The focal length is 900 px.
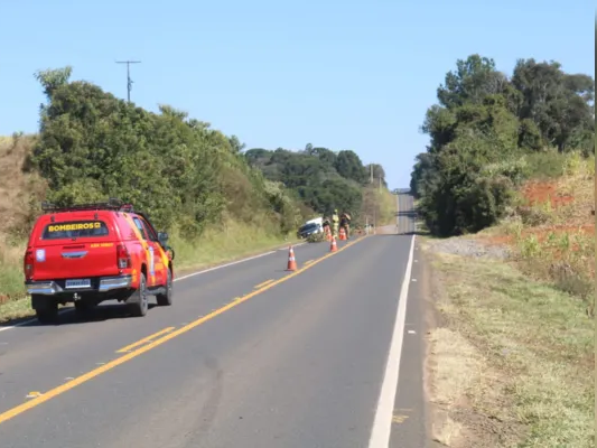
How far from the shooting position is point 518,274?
27.5 m

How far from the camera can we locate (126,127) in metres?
36.1

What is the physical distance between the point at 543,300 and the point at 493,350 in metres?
7.41

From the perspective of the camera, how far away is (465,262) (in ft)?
109

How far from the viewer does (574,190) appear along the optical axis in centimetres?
4101

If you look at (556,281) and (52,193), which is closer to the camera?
(556,281)

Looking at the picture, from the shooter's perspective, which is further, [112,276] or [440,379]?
[112,276]

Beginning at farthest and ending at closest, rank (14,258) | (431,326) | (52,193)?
1. (52,193)
2. (14,258)
3. (431,326)

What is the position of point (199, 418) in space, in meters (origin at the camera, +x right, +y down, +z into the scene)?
(-0.92, 1.82, 8.39)

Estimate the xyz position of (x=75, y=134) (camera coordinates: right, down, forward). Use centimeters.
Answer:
(-886, -354, 3549)

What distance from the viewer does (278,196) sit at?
225 ft

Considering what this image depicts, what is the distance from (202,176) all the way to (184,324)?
32.3m

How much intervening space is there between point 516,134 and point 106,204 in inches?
2376

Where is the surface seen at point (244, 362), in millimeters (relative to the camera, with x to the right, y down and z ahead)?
(-692, 1779, 11567)

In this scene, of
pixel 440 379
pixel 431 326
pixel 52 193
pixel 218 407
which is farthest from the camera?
pixel 52 193

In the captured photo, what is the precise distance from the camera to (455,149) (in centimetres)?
6543

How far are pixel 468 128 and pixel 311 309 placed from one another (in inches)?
2333

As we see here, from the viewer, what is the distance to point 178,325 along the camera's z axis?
15433 mm

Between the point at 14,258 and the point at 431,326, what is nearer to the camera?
the point at 431,326

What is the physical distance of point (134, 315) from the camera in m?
17.1

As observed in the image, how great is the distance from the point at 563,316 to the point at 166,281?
797cm

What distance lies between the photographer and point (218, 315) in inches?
664

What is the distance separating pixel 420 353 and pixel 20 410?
581 centimetres
